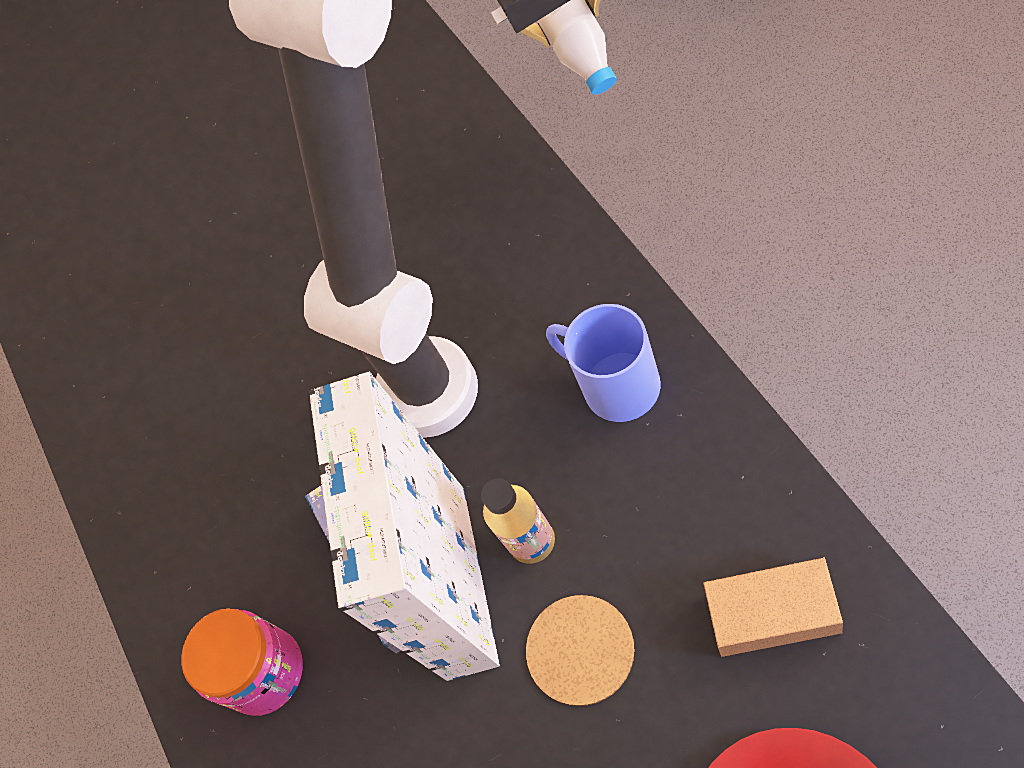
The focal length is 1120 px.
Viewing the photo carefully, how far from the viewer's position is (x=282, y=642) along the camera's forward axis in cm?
109.0

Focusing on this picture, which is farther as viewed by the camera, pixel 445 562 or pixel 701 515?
pixel 701 515

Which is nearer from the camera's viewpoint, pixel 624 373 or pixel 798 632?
pixel 798 632

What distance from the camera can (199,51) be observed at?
155.7cm

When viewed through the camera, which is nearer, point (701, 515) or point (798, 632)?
point (798, 632)

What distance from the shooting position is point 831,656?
101.0 centimetres

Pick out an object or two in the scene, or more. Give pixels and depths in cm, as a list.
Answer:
- coaster [580, 650]: 106.3 cm
- bottle [579, 43]: 117.2 cm

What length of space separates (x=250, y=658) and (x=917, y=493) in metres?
1.251

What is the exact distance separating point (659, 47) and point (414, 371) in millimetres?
1548

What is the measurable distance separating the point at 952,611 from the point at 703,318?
682 mm

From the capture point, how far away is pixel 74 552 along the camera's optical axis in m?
2.237

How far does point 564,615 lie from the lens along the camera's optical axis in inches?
42.58

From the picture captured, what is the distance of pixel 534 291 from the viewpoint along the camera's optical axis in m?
1.254

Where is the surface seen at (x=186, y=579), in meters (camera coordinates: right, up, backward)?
(-0.350, -0.210, -1.204)

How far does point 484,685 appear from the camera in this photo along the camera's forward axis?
1.075 metres

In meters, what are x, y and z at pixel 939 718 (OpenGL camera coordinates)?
(0.369, -0.289, -0.966)

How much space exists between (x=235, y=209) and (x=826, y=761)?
37.08 inches

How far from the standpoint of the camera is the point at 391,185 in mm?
1370
